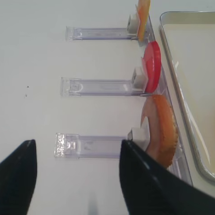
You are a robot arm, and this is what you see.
**For alignment with the tomato slice located at 152,67, would you move the gripper left or right? Tell me briefly.**
Going by the photo, right.

**how far ahead along the gripper direction is the tomato slice located at 152,67
Use millimeters. Tell me briefly.**
I'd say 225 mm.

